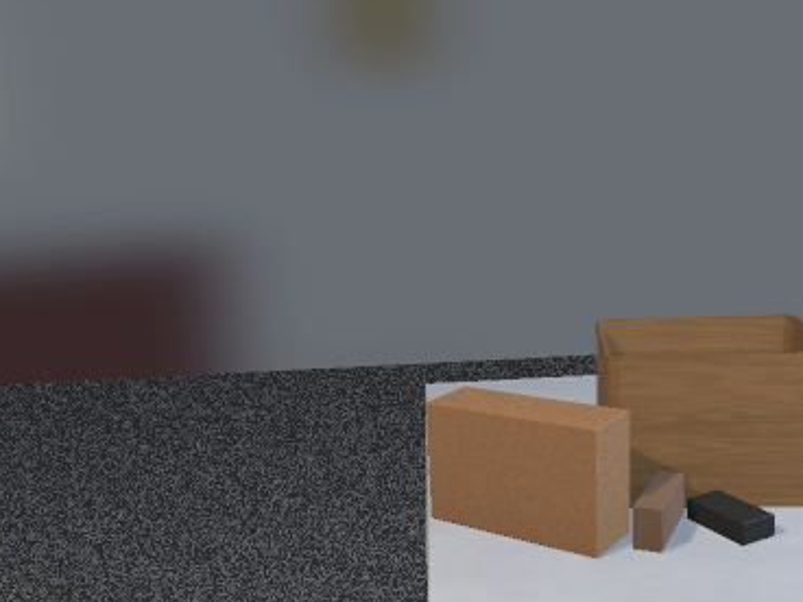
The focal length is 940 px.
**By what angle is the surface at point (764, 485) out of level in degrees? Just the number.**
90

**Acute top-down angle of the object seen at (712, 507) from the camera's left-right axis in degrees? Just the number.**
66

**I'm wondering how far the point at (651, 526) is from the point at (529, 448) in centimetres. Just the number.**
10.9

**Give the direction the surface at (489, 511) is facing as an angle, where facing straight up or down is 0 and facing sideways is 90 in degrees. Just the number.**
90

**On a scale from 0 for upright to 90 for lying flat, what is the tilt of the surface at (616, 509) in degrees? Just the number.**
0

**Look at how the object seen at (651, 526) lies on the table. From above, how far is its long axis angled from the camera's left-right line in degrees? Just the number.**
62

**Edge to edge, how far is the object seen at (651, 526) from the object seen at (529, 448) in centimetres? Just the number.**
1.0

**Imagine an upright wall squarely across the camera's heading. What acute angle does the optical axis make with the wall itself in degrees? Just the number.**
80

